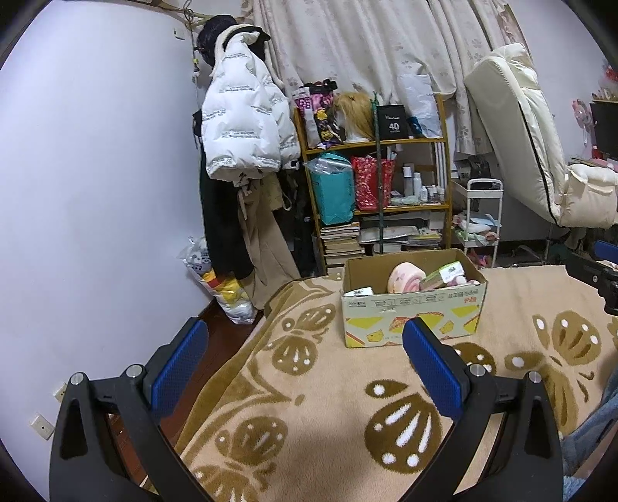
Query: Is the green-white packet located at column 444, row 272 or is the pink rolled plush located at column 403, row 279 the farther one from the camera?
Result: the pink rolled plush
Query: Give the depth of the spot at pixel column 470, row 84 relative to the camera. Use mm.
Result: 765 millimetres
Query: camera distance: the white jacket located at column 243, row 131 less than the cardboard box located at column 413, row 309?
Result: no
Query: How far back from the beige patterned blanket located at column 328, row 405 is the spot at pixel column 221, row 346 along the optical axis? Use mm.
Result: 789 millimetres
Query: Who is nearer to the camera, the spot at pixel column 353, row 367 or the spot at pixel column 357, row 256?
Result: the spot at pixel column 353, row 367
